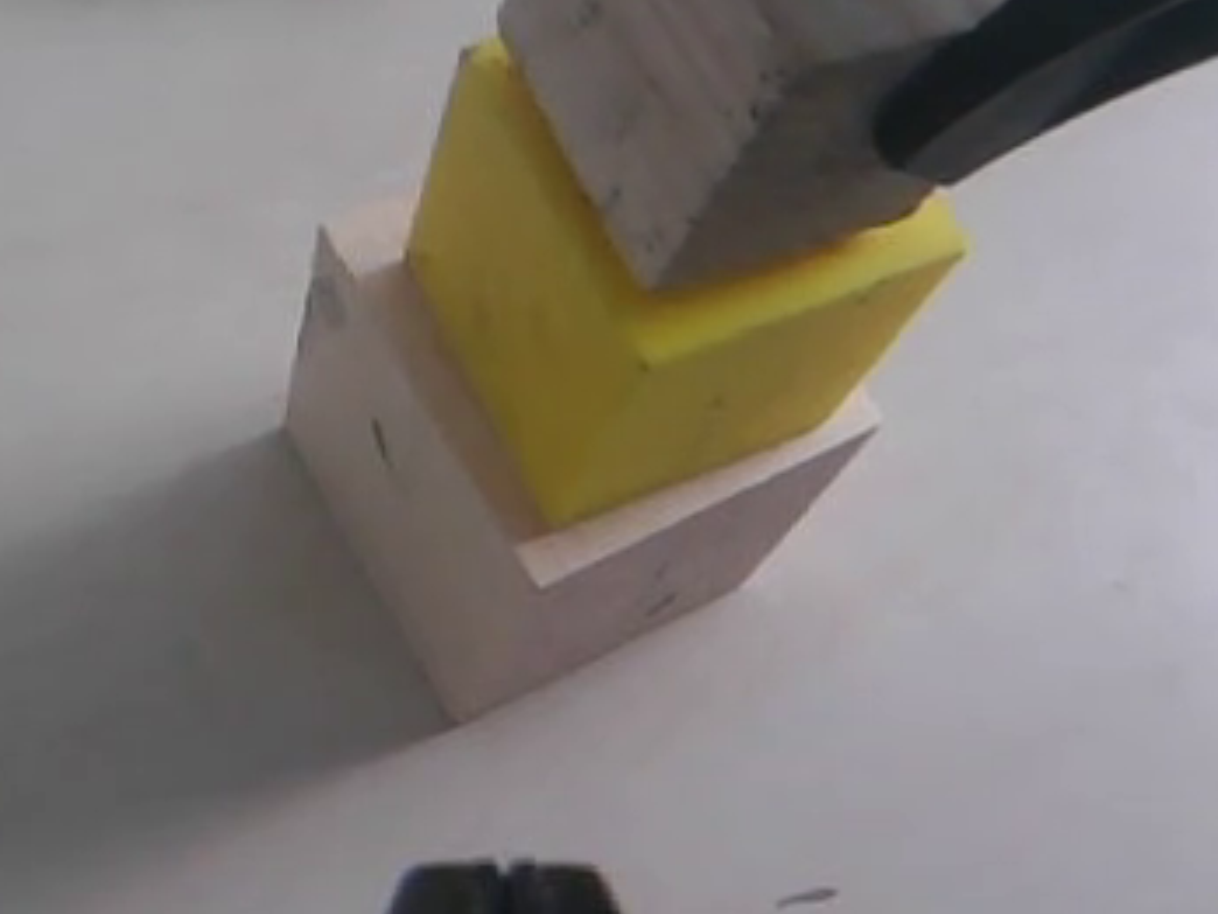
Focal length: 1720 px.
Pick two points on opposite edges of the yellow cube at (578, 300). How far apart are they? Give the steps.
Actual size ≈ 8.0 cm
Edge pixels: (410, 242), (846, 394)
Size in the image = √((846 − 410)² + (394 − 242)²) = 462 px
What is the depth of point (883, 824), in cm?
37.3
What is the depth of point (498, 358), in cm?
28.9
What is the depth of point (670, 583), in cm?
34.7
